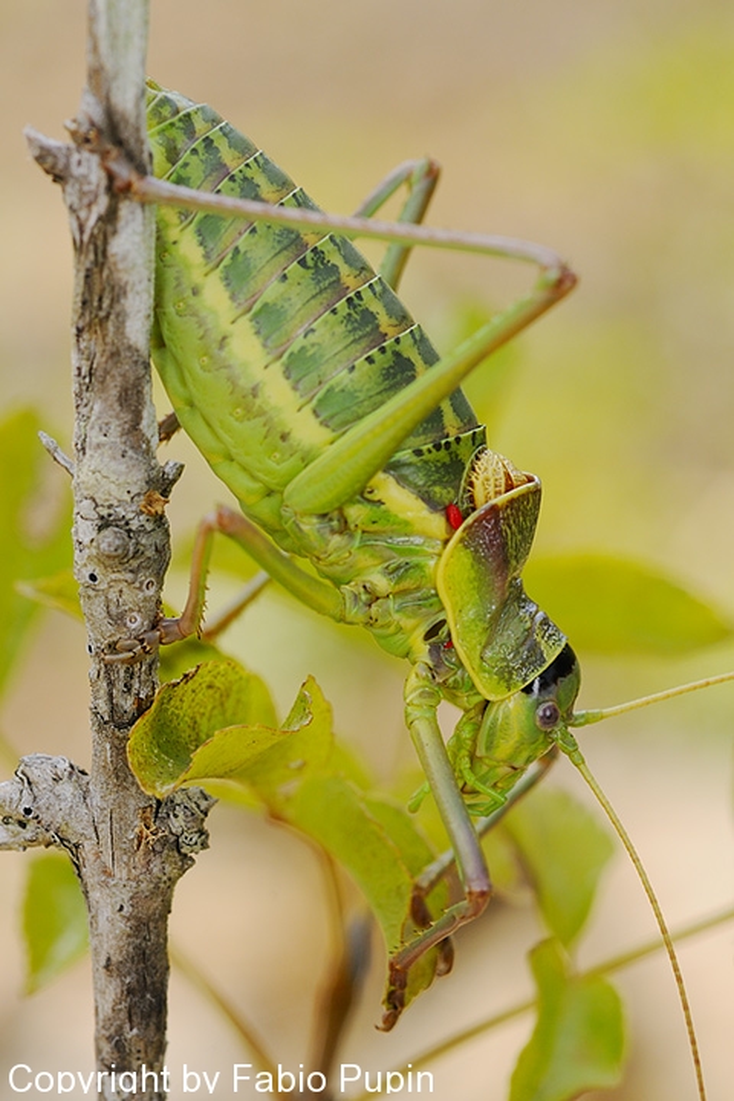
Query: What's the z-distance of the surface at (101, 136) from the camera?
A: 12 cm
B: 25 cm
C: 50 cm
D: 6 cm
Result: D
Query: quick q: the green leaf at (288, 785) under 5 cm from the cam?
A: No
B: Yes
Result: A
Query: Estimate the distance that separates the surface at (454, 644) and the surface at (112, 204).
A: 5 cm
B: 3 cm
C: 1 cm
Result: B
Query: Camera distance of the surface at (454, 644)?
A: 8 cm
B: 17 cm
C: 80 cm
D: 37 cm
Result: A
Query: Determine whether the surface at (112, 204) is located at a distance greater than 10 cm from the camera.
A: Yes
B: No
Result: B
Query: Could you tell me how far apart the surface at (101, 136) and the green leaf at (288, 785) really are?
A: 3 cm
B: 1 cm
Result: A
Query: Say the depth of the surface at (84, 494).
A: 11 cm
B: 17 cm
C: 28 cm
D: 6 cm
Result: D
